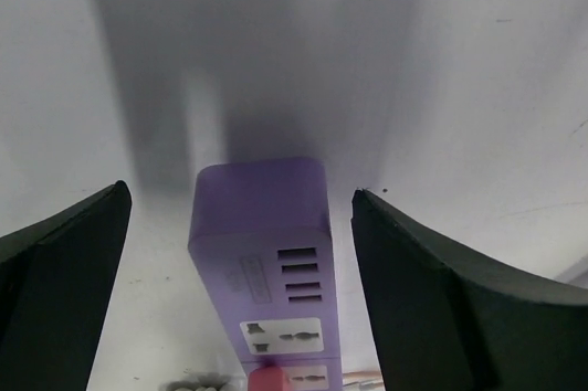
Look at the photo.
width of the lilac power strip in scene	45 millimetres
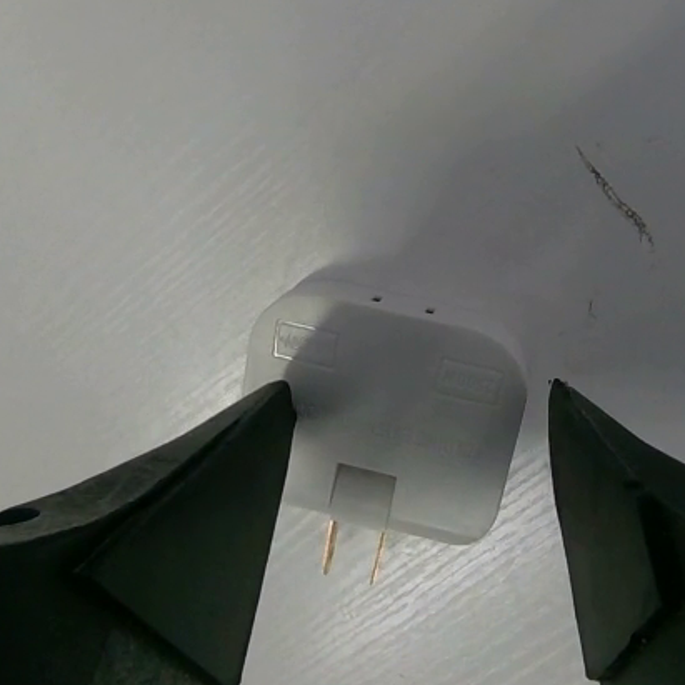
width of the white adapter in scene	62 millimetres
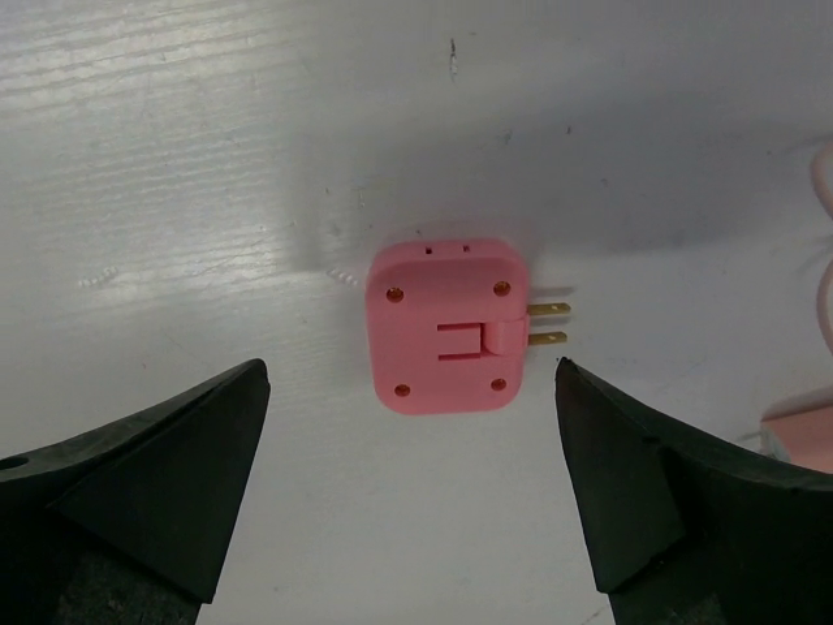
width of the plug at x=447, y=306 in scene	57 millimetres
